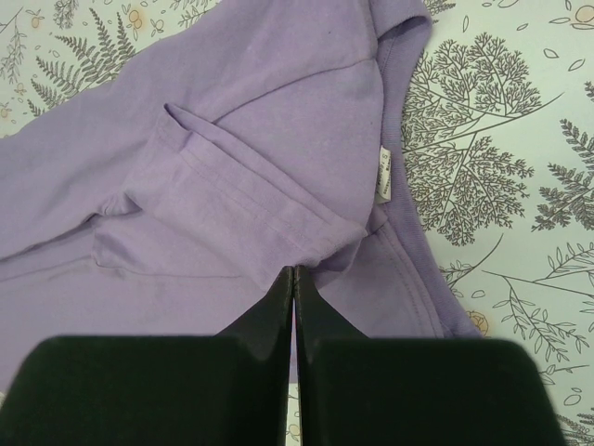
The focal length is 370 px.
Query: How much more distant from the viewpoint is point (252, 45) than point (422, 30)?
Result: 32 millimeters.
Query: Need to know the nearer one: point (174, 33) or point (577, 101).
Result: Point (577, 101).
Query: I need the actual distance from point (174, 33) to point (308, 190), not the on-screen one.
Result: 145 millimeters.
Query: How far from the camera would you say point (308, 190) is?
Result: 216 millimeters.
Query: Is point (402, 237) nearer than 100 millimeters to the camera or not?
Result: No.
